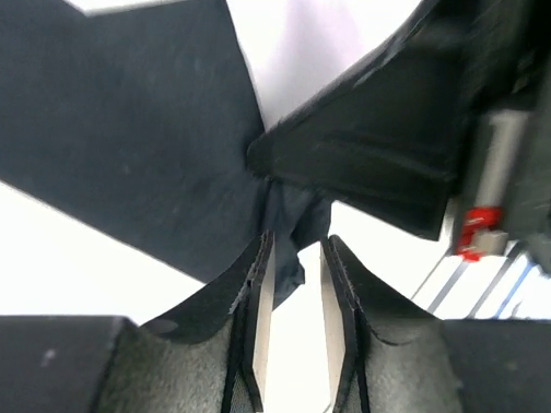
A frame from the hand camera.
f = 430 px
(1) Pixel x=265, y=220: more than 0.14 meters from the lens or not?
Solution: Yes.
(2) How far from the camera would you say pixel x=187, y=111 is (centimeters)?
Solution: The camera is 17.3 centimeters from pixel x=187, y=111.
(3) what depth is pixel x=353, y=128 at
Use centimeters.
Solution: It's about 14.6 centimeters away.
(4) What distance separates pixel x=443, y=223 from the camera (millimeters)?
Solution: Pixel x=443, y=223 sits about 138 millimeters away.
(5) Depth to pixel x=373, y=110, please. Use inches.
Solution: Its depth is about 5.5 inches.
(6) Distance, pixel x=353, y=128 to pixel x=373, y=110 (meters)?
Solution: Best guess: 0.010 meters.
